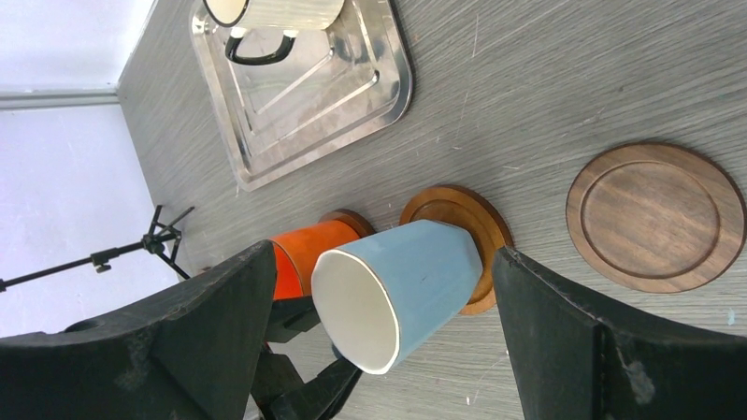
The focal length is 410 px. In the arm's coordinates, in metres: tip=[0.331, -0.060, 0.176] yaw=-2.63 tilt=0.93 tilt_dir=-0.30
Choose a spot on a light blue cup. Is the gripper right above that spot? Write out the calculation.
Light blue cup: at (395, 281)
Where the gripper would land: (555, 181)
Error right in the picture ≈ -0.048 m
Error up in the picture ≈ -0.049 m
Picture right, in the arm's axes = (cos(yaw), sin(yaw)) = (cos(-2.63), sin(-2.63)) = (-0.872, -0.490)
Picture up, in the arm's axes = (-sin(yaw), cos(yaw)) = (0.490, -0.872)
Move = error right × picture right + error up × picture up = -0.048 × (-0.872, -0.490) + (-0.049) × (0.490, -0.872) = (0.018, 0.066) m
Target = tip + move = (0.331, -0.060) + (0.018, 0.066) = (0.349, 0.006) m
Length of the move = √(0.018² + 0.066²) = 0.068 m
Lined up (within 0.02 m)? 0.068 ≥ 0.02, so no
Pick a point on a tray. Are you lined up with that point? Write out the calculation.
Tray: at (298, 107)
Where the gripper would land: (555, 181)
Error right in the picture ≈ -0.285 m
Error up in the picture ≈ 0.044 m
Picture right, in the arm's axes = (cos(yaw), sin(yaw)) = (cos(-2.63), sin(-2.63)) = (-0.872, -0.490)
Picture up, in the arm's axes = (-sin(yaw), cos(yaw)) = (0.490, -0.872)
Move = error right × picture right + error up × picture up = -0.285 × (-0.872, -0.490) + 0.044 × (0.490, -0.872) = (0.270, 0.101) m
Target = tip + move = (0.331, -0.060) + (0.270, 0.101) = (0.601, 0.041) m
Length of the move = √(0.270² + 0.101²) = 0.288 m
Lined up (within 0.02 m)? 0.288 ≥ 0.02, so no
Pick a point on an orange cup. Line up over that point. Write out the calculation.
Orange cup: at (342, 226)
Where the gripper would land: (555, 181)
Error right in the picture ≈ -0.201 m
Error up in the picture ≈ -0.072 m
Picture right, in the arm's axes = (cos(yaw), sin(yaw)) = (cos(-2.63), sin(-2.63)) = (-0.872, -0.490)
Picture up, in the arm's axes = (-sin(yaw), cos(yaw)) = (0.490, -0.872)
Move = error right × picture right + error up × picture up = -0.201 × (-0.872, -0.490) + (-0.072) × (0.490, -0.872) = (0.140, 0.161) m
Target = tip + move = (0.331, -0.060) + (0.140, 0.161) = (0.471, 0.101) m
Length of the move = √(0.140² + 0.161²) = 0.213 m
Already lined up (within 0.02 m)? 0.213 ≥ 0.02, so no
